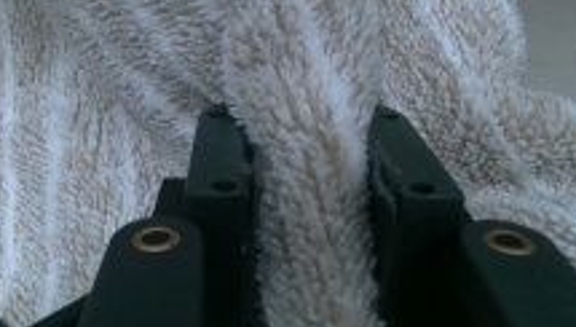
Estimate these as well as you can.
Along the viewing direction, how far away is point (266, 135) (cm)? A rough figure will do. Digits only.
8
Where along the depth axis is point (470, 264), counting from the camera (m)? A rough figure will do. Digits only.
0.07
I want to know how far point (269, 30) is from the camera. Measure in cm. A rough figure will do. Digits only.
9
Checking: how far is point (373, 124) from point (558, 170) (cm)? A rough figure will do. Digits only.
3
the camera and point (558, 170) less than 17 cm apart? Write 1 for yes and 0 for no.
1
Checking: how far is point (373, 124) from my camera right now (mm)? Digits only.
89
